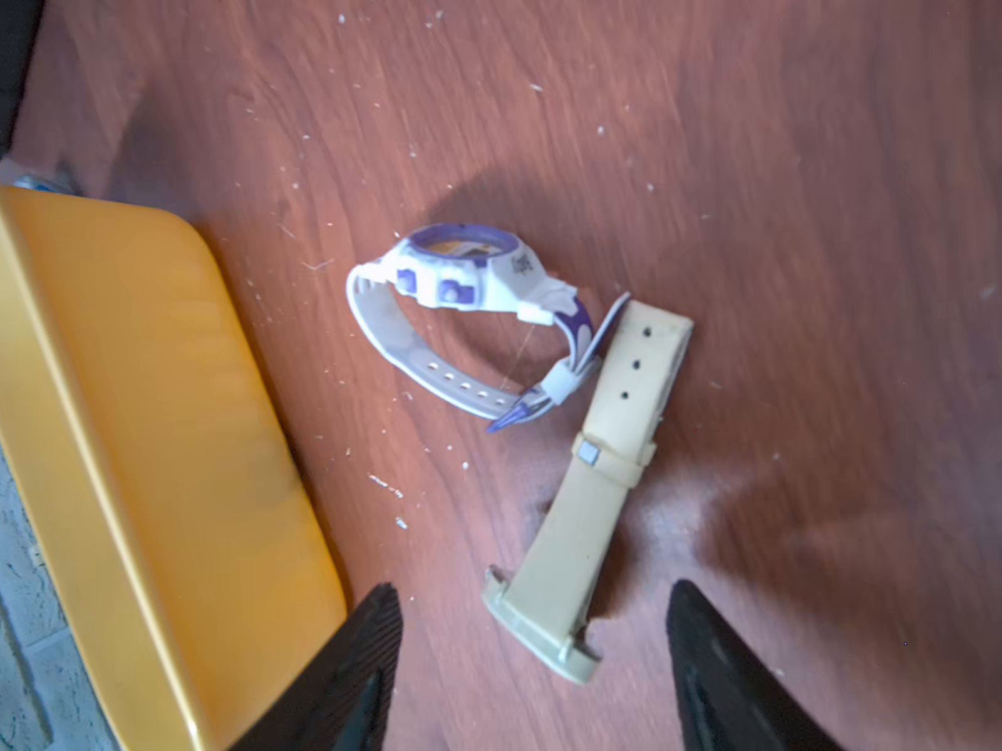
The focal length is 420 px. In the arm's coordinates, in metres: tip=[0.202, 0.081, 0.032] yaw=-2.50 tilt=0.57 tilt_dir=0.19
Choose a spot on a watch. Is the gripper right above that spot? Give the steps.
Watch: pixel (463, 267)
Where the gripper would land: (542, 611)
Gap right in the image ~ -0.016 m
Gap up in the image ~ 0.071 m
Image right, in the arm's axes = (cos(yaw), sin(yaw)) = (cos(-2.50), sin(-2.50)) = (-0.801, -0.598)
Image up, in the arm's axes = (-sin(yaw), cos(yaw)) = (0.598, -0.801)
Move = gap right * image right + gap up * image up = -0.016 * (-0.801, -0.598) + 0.071 * (0.598, -0.801) = (0.055, -0.047) m
New position = tip + move = (0.202, 0.081) + (0.055, -0.047) = (0.257, 0.034) m
Length of the move = sqrt(0.055**2 + (-0.047)**2) = 0.072 m
Lined up (within 0.02 m)? 0.072 >= 0.02, so no
